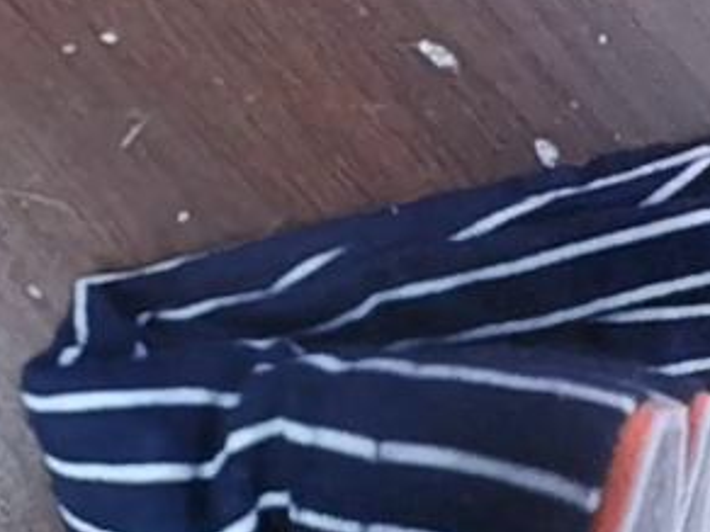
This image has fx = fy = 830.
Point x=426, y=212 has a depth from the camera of 0.098 meters.
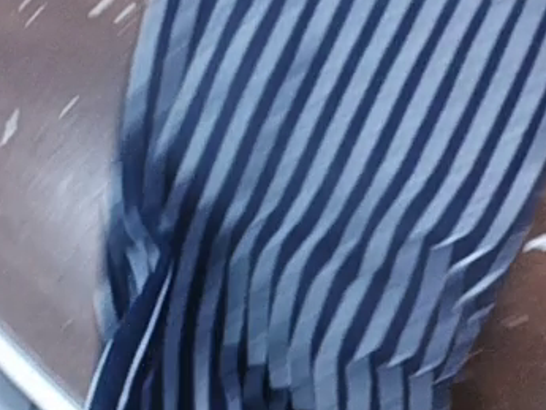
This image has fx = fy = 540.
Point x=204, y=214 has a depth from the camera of 0.124 meters.
